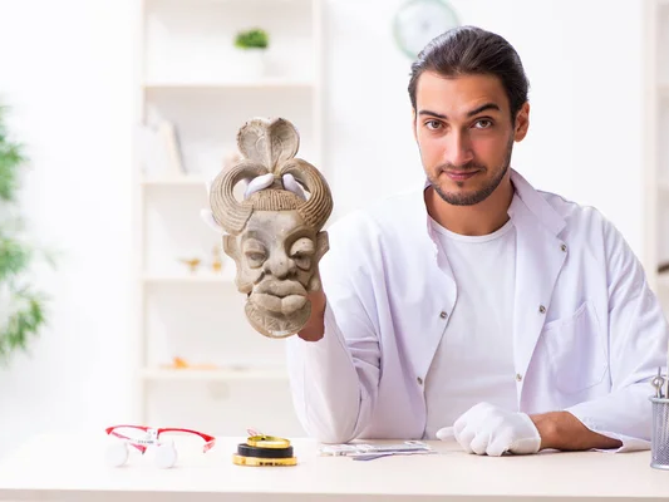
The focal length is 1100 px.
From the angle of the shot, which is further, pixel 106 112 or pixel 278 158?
pixel 106 112

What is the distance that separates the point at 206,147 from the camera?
4383 millimetres

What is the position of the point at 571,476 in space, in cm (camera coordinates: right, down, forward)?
(32, 31, 150)

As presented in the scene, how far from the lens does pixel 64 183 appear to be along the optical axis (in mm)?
4519

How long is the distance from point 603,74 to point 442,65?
8.25ft

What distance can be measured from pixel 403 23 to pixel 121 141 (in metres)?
1.25

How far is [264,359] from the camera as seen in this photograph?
14.5ft

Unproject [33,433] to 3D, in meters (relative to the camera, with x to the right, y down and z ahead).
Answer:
(-1.25, 0.76, 4.56)

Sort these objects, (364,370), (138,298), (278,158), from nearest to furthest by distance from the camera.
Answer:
(278,158) → (364,370) → (138,298)

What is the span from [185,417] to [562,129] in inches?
74.6

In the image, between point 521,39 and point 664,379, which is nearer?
point 664,379

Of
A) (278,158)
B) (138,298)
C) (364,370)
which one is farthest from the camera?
(138,298)

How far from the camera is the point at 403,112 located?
4377mm

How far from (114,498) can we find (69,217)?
3296 millimetres

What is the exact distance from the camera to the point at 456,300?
2.11 meters

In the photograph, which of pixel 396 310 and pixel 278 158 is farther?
pixel 396 310

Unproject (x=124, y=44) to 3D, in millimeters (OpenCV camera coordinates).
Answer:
(-867, -854, 4529)

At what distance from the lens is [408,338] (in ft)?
6.86

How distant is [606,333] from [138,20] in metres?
2.69

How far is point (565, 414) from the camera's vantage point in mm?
1779

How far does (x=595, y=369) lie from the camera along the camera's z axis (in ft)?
6.84

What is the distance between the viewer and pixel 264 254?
1.58 m

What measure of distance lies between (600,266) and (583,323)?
0.12 metres
